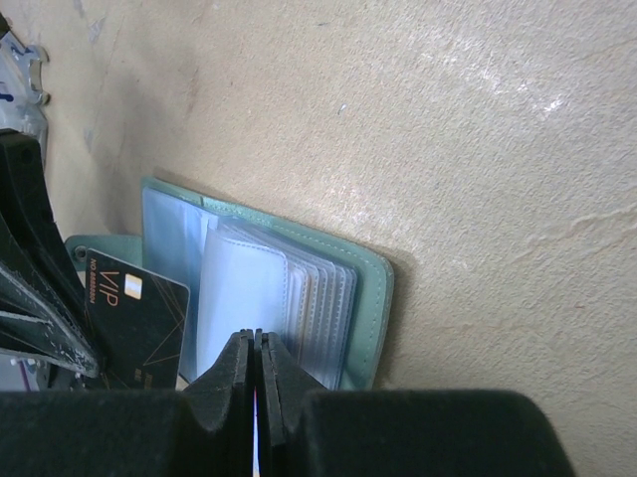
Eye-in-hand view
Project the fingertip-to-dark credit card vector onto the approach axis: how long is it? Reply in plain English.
The dark credit card: 1.9 in.

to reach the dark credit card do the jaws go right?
Nope

